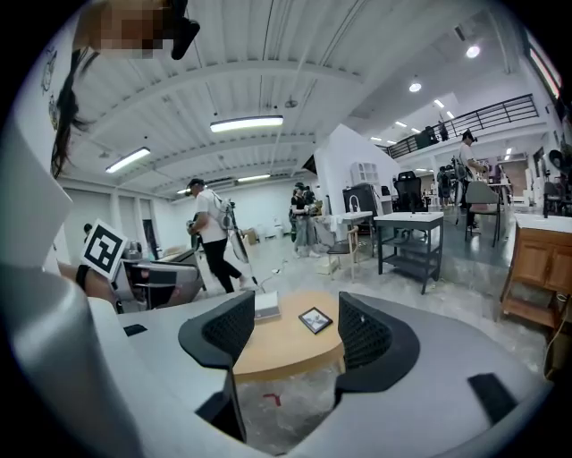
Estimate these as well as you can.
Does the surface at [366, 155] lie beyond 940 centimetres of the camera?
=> no
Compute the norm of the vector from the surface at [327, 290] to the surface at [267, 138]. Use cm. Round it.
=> 327 centimetres
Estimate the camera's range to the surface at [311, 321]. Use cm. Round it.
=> 59 centimetres
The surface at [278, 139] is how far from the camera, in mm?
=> 2656 millimetres
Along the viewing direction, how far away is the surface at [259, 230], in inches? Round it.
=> 218 inches
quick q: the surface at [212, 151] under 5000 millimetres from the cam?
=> yes
